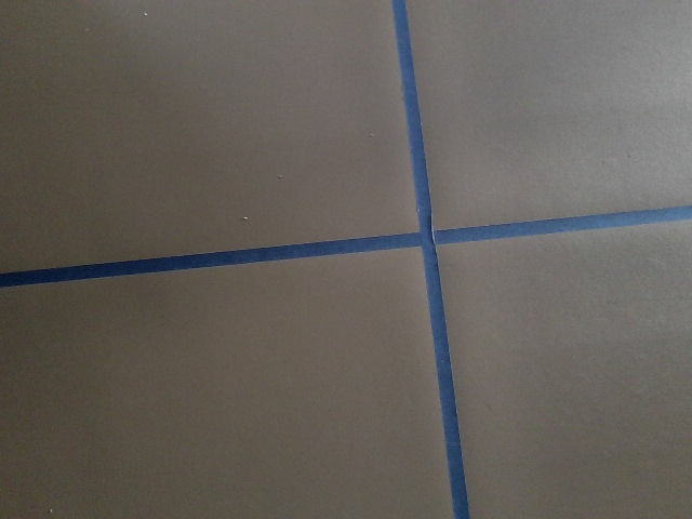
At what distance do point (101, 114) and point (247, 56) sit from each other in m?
0.115

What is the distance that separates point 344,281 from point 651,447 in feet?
0.771

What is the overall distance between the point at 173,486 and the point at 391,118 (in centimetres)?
29.9

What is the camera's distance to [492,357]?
0.351 metres

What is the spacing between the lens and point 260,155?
369 mm

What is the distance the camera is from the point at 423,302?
356mm

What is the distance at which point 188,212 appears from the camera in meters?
0.366

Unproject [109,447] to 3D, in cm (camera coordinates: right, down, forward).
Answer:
(-16.2, 12.3, 35.0)

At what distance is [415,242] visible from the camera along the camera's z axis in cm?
36.0

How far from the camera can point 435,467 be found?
343 millimetres

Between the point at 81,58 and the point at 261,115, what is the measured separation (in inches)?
5.61

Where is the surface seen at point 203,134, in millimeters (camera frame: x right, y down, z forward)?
(-103, -98, 372)

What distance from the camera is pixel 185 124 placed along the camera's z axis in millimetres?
373

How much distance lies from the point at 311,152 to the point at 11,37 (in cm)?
24.5

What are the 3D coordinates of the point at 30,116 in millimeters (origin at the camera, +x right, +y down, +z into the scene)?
(-232, -113, 375)

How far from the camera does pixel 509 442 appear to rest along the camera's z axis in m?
0.344

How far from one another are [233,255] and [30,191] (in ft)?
0.510

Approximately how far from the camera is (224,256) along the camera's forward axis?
362mm
